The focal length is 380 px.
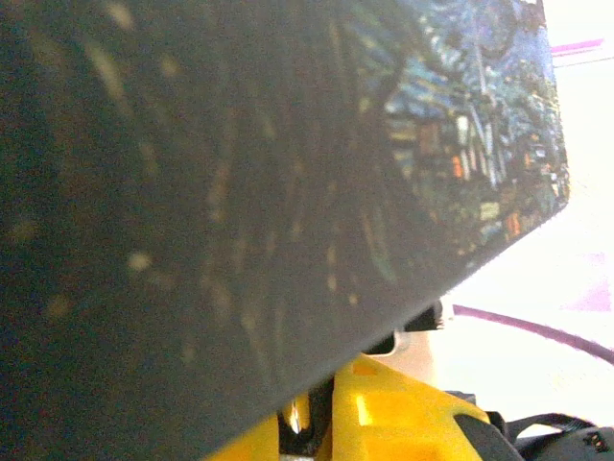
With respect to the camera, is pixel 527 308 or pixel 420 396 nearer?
pixel 420 396

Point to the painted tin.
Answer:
(460, 144)

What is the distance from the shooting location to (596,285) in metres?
0.552

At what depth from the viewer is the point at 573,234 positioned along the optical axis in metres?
0.572

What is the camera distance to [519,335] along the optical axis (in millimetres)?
578

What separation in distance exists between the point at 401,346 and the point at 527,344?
1.639ft

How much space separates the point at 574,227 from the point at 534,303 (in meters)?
0.132

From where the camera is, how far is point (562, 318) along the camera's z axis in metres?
0.561

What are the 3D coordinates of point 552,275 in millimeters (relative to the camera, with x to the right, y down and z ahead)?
(386, 67, 574)

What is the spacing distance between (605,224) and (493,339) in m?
0.239

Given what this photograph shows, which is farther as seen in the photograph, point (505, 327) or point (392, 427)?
point (505, 327)

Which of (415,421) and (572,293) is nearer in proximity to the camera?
(415,421)

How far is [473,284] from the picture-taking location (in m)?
0.613

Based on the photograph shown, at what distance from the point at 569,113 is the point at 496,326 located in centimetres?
35.9

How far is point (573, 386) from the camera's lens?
543 millimetres

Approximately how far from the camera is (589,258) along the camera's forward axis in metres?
0.559

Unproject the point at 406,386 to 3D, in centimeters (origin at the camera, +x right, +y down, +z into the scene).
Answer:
(2.0, 3.0, 7.2)

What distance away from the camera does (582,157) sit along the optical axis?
58.1 cm
